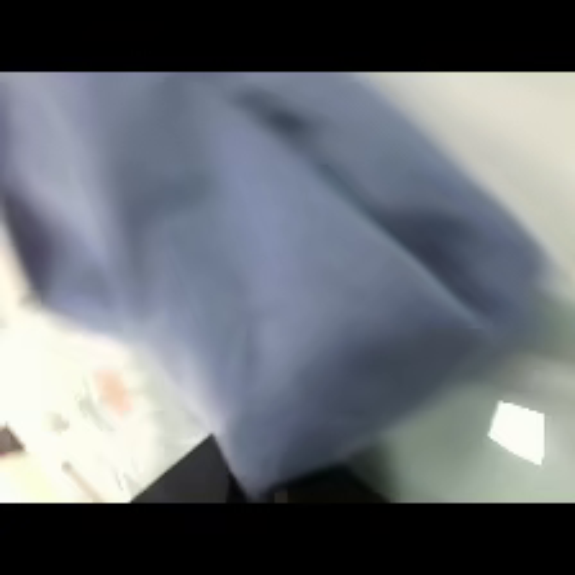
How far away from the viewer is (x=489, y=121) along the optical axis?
0.124 metres

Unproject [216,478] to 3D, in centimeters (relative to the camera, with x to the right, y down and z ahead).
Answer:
(-0.8, 3.9, 14.5)

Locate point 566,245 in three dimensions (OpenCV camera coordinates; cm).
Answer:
(6.4, -1.5, 11.9)

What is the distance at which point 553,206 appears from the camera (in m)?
0.119

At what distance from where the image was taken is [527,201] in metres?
0.123

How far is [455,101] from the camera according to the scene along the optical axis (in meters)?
0.128

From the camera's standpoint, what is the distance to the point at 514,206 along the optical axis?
126 mm

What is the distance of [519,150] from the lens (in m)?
0.121

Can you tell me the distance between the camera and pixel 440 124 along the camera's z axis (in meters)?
0.133

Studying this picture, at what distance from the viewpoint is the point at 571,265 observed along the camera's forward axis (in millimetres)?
120

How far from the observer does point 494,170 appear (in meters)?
0.127
